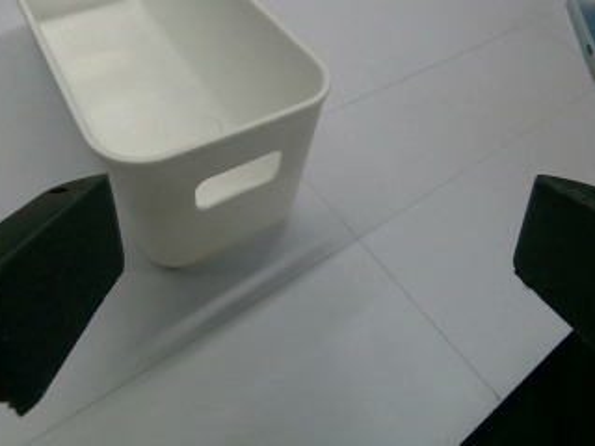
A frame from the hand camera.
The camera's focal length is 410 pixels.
[request] Could you figure out which of point (144, 73) and point (454, 365) is farther away?
[reply] point (144, 73)
[request] checking depth order, the white plastic bin at pixel (177, 119) or point (540, 367) nearer the camera?
[reply] point (540, 367)
[request] I need to know which is nearer the camera, point (460, 142) or point (426, 333).
[reply] point (426, 333)
[request] How far back from the lens is point (185, 52), in inches?
[reply] 12
[request] the depth at point (309, 240), in inches?
[reply] 9
[request] How far do you reckon the white plastic bin at pixel (177, 119) is from point (426, 333), in inches?
[reply] 8
